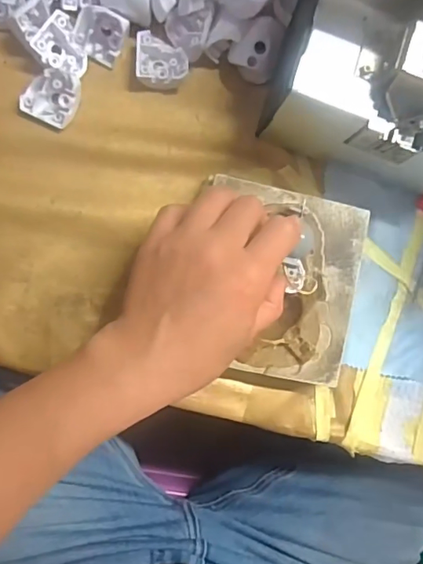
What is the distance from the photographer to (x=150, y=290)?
0.812ft

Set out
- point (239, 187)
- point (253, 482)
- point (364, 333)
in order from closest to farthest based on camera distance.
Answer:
1. point (239, 187)
2. point (364, 333)
3. point (253, 482)

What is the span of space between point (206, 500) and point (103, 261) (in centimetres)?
25.7

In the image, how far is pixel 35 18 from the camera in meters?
0.310

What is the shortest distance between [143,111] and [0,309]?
0.510 feet

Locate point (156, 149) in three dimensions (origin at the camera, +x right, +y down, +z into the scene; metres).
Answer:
(-0.036, -0.086, 0.330)

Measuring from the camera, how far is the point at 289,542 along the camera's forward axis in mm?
413

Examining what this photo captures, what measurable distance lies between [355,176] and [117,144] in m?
0.159

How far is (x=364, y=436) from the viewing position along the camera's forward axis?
13.34 inches

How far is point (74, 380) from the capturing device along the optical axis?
0.239 metres

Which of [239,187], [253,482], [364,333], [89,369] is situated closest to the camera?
[89,369]

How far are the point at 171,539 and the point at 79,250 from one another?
230 millimetres

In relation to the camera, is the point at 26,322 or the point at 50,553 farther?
the point at 50,553

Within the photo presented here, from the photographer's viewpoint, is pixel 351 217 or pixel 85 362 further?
pixel 351 217

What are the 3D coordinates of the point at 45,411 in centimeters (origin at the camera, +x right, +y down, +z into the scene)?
(-7.8, 6.1, 23.4)

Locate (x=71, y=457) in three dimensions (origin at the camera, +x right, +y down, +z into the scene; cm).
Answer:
(-6.7, 8.3, 23.6)

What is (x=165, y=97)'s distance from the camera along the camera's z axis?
337 mm

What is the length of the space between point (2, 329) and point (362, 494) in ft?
1.035

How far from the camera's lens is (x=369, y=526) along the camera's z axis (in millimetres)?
409

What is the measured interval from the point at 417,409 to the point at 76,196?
270mm

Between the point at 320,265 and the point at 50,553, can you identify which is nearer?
the point at 320,265

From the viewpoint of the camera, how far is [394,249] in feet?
1.152

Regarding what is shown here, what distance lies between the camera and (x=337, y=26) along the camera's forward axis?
0.272 metres
